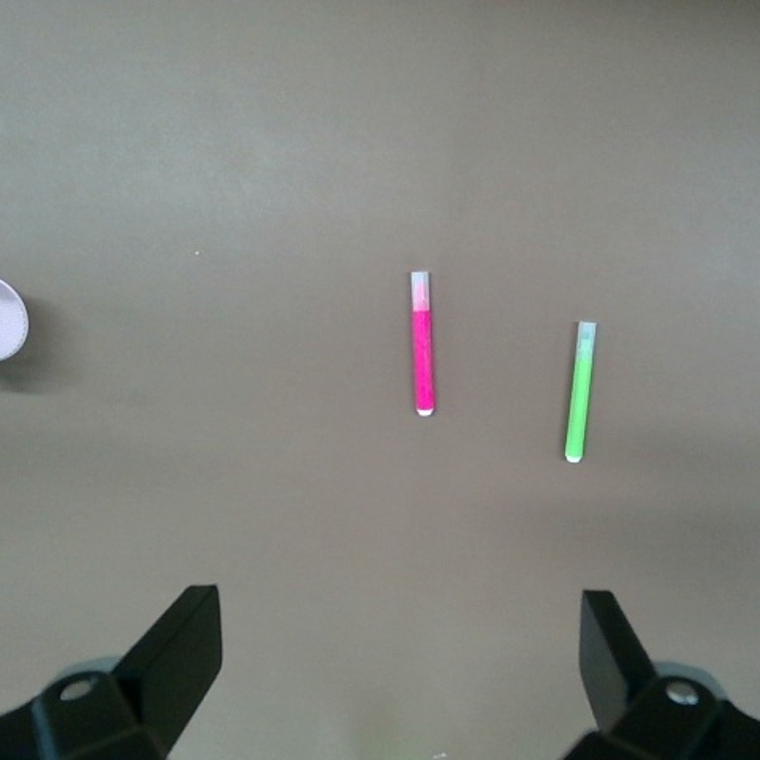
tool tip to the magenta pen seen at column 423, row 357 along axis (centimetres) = 40.3
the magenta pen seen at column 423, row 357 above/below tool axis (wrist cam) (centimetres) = up by 3.7
